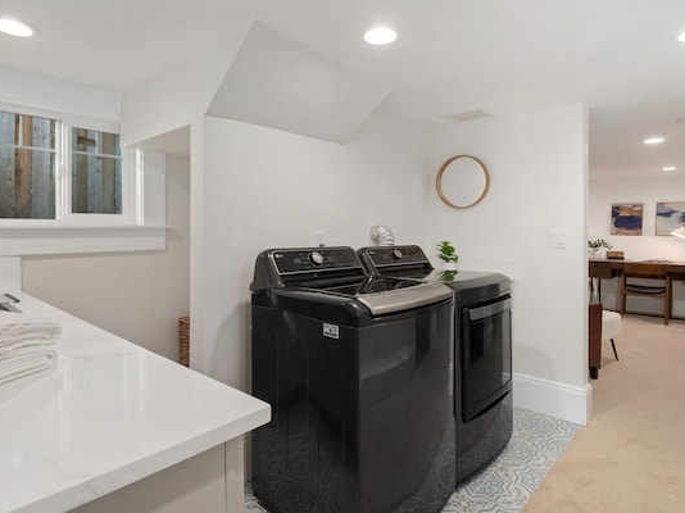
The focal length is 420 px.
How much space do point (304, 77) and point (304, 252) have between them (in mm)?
839

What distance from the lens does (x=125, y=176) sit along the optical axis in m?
2.60

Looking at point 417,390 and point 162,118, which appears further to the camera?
point 162,118

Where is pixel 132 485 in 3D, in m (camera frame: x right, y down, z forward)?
(-0.35, 0.38, 0.69)

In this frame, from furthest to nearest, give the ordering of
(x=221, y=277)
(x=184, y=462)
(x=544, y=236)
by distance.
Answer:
(x=544, y=236), (x=221, y=277), (x=184, y=462)

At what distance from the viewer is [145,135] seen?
2.26 m

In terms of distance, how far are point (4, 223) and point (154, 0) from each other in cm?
144

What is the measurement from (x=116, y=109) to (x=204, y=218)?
1.20 meters

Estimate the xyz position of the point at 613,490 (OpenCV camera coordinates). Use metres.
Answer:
(1.25, 1.08, 2.00)

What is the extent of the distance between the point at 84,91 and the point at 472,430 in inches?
109

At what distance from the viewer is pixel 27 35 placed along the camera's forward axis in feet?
5.65

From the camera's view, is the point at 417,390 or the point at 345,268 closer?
the point at 417,390

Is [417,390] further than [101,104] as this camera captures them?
No

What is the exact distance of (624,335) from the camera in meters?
4.96

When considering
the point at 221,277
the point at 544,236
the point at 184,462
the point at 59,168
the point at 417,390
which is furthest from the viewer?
the point at 544,236

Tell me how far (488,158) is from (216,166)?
202 centimetres

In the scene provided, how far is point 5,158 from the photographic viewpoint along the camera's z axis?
2.20m

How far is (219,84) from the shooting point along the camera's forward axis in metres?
1.76

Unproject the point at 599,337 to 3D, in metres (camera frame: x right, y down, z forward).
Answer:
(2.01, 0.64, 3.35)

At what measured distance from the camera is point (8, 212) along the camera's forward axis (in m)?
2.21

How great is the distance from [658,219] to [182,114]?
6.67 m

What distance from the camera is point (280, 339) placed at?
1.74m

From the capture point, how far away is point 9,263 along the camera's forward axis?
2.11 metres
